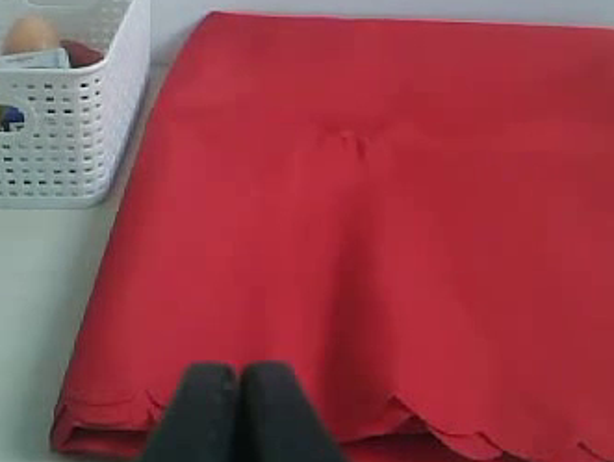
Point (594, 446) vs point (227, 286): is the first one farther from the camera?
no
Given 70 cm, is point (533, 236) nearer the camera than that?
yes
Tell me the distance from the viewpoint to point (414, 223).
49.0 cm
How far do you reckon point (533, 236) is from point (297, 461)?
40.9 cm
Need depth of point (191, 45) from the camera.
64.3 cm
